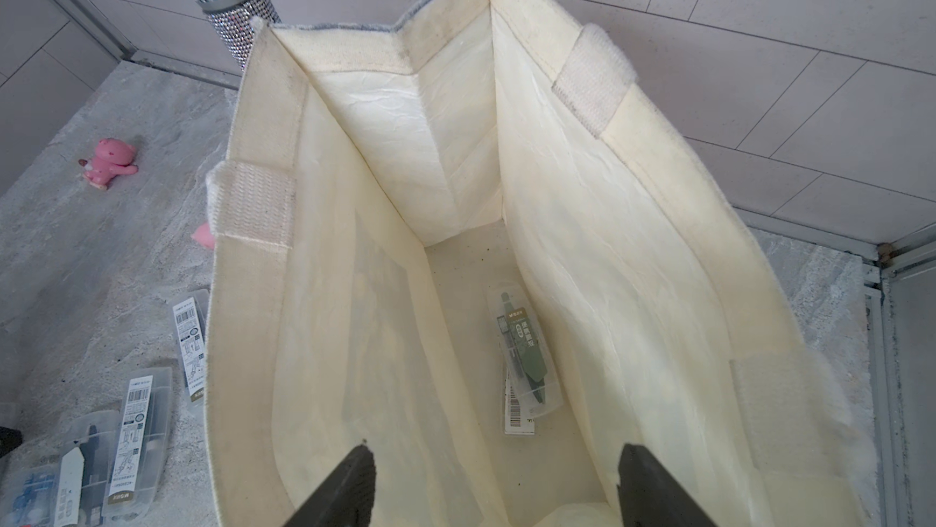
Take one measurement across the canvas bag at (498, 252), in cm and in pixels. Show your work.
Real size: about 23.0 cm
Opposite edges: (215, 252), (761, 253)
Apparent size = sqrt((761 - 215)^2 + (253 - 252)^2) = 546 px
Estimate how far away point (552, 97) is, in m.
0.208
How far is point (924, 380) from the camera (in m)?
0.408
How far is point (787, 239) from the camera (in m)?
0.456
